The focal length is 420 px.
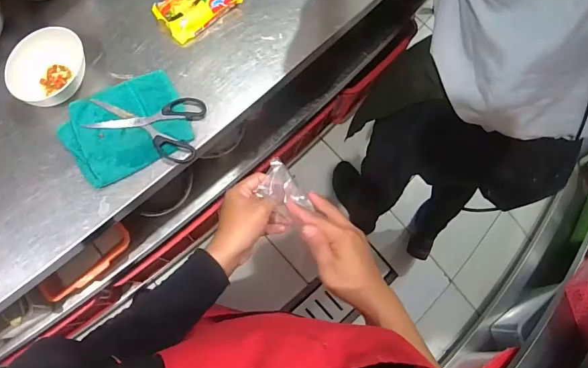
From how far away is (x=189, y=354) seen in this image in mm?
266

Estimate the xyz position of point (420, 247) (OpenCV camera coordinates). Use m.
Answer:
(0.445, 0.226, 1.380)

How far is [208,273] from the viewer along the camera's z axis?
17.15 inches

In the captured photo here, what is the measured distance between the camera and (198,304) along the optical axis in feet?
1.454

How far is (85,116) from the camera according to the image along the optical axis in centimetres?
59.7

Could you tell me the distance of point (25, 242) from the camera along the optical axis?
21.53 inches

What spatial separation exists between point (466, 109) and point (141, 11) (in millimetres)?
599

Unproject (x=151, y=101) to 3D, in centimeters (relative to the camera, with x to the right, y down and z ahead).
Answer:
(-22.5, -13.1, 62.2)

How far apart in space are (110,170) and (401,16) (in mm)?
942

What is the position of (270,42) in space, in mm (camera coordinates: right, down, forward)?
(-35, -242, 691)

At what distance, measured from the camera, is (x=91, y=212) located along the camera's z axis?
0.577 meters

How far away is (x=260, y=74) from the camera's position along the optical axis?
66.9 centimetres

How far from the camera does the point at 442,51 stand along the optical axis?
473 mm

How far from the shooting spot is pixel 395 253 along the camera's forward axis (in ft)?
4.659
